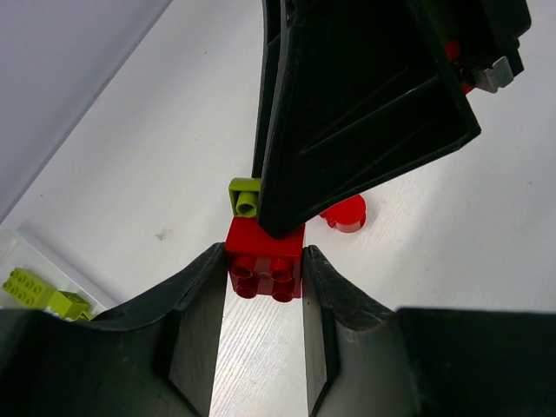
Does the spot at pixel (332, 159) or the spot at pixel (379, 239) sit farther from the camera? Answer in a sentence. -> Seen from the camera, of the spot at pixel (332, 159) and the spot at pixel (379, 239) the further one is the spot at pixel (379, 239).
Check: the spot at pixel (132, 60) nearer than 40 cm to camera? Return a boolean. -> false
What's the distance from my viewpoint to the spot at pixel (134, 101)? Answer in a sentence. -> From the lens, the spot at pixel (134, 101) is about 52.5 cm away.
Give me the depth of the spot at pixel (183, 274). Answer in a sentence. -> From where the picture was taken, the spot at pixel (183, 274) is about 10.6 cm away.
